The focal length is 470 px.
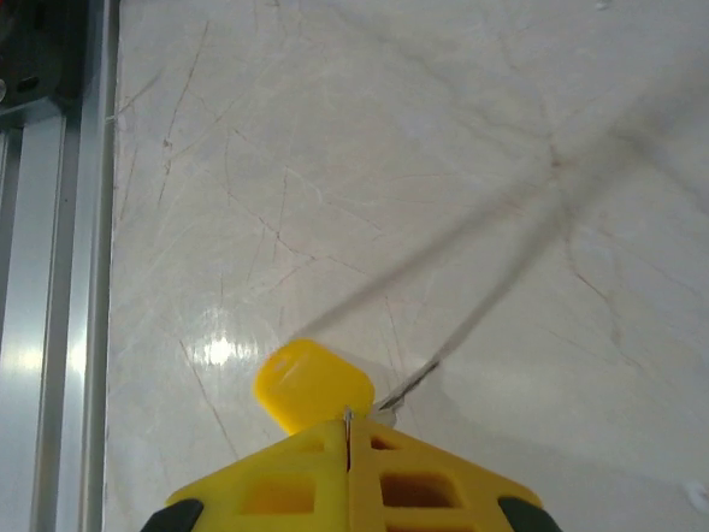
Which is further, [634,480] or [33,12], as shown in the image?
[33,12]

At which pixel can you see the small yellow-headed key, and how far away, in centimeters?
(309, 384), 13.2 centimeters

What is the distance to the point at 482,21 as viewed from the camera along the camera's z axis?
6.03 inches

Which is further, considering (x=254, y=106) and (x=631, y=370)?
(x=254, y=106)

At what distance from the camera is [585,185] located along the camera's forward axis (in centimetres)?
13.2

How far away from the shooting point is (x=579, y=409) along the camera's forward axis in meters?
0.118

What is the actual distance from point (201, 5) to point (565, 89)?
14.1 centimetres

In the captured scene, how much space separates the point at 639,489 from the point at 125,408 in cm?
14.5

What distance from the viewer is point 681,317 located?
0.118m

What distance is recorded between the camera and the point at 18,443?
15.6cm

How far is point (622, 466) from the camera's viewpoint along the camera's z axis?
11.2 centimetres

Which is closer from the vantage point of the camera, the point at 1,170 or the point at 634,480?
the point at 634,480

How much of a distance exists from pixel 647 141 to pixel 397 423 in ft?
0.336

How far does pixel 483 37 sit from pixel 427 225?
0.213 ft

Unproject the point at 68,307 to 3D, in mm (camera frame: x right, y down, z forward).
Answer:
(-103, 15, 166)

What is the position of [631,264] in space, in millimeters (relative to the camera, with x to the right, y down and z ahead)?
(72, 0, 124)

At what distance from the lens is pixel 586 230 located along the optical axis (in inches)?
5.06

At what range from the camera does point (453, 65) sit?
0.496ft
